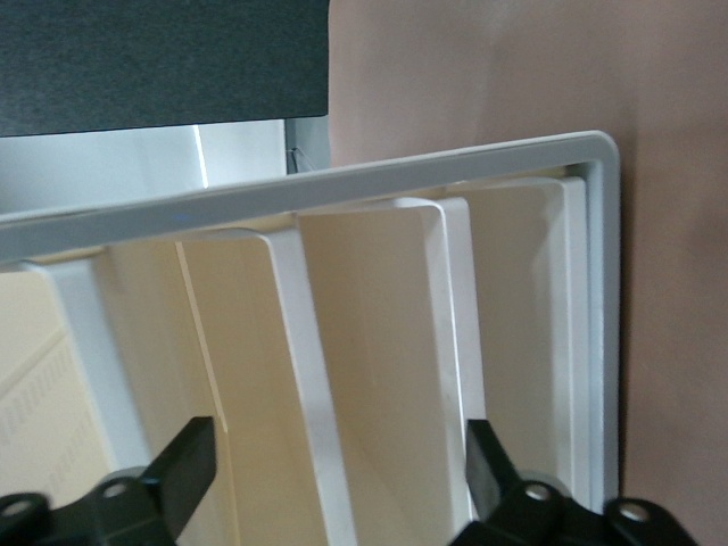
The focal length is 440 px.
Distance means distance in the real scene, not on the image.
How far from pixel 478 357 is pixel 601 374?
0.076 metres

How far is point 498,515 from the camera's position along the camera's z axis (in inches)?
3.69

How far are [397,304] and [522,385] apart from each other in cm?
8.8

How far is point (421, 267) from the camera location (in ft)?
0.673

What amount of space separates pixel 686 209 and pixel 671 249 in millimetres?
18

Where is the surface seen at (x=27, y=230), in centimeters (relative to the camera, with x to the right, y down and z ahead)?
(-10.2, -1.4, 13.1)

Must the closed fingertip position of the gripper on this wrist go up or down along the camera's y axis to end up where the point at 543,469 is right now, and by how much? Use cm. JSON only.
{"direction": "down", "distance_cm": 5.1}

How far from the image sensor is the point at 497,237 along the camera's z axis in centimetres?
22.5

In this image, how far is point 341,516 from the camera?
195mm

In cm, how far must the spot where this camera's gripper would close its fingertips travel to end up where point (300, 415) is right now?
2.7

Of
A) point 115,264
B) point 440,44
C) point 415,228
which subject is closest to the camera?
point 115,264

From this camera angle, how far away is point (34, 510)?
9.7 cm

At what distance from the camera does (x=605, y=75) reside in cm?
20.6

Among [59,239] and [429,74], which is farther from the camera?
[429,74]

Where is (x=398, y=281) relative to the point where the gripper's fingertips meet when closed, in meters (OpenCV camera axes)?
(0.027, -0.060, 0.077)

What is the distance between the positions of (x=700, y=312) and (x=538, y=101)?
0.137 meters

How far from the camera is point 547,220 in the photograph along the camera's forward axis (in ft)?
0.694

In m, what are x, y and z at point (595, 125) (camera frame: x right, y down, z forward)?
(0.112, -0.075, 0.215)

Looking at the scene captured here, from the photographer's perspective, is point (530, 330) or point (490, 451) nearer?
point (490, 451)

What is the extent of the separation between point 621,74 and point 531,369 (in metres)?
0.153

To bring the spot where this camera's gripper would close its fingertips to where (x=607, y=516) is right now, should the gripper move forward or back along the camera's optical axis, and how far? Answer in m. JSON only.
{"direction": "back", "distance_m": 0.066}

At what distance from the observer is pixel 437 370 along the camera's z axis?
0.705 feet

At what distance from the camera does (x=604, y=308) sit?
0.210 m

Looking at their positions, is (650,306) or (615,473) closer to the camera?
(650,306)

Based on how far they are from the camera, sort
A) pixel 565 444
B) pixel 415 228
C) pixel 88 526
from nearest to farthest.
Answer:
pixel 88 526 → pixel 415 228 → pixel 565 444

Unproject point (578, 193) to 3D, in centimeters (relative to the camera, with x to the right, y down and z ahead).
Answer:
(9.6, -3.8, 20.0)

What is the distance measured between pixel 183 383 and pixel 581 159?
0.258 metres
